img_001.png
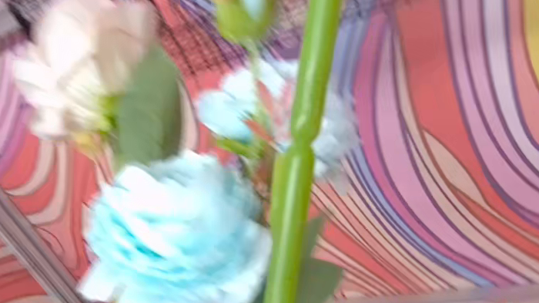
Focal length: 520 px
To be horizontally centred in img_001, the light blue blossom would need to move right.
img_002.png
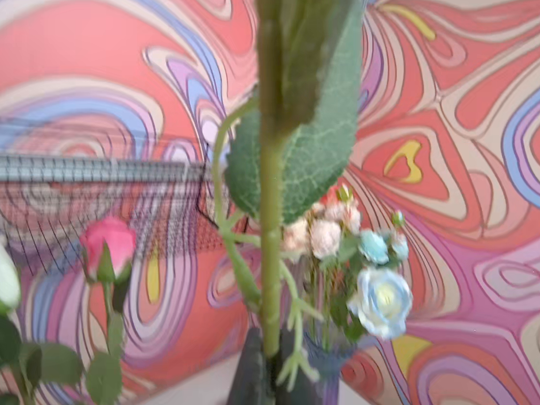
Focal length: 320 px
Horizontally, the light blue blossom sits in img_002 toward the right.
